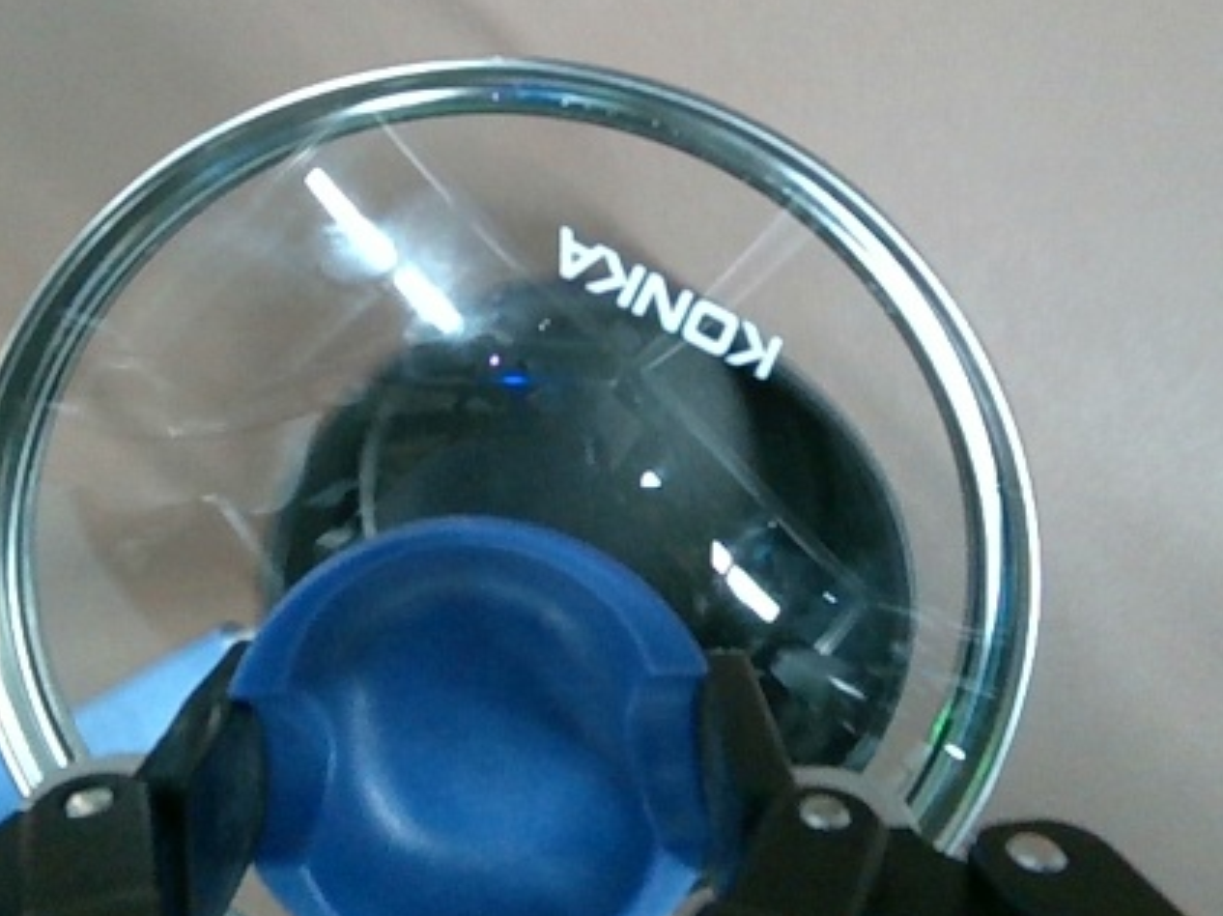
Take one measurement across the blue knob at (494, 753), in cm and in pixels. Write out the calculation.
Physical span ≈ 5.1 cm
Edge pixels: (268, 765), (697, 743)
Apparent span = √((697 − 268)² + (765 − 743)²) = 430 px
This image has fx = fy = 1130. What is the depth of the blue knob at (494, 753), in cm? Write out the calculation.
Depth = focal length × physical span ÷ apparent span = 1130 × 5.1 ÷ 430 = 13.4 cm
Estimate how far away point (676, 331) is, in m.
0.203
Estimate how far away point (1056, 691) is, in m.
0.378
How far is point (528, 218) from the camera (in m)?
0.350
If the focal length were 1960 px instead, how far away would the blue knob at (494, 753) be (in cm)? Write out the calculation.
Depth = focal length × physical span ÷ apparent span = 1960 × 5.1 ÷ 430 = 23.2 cm
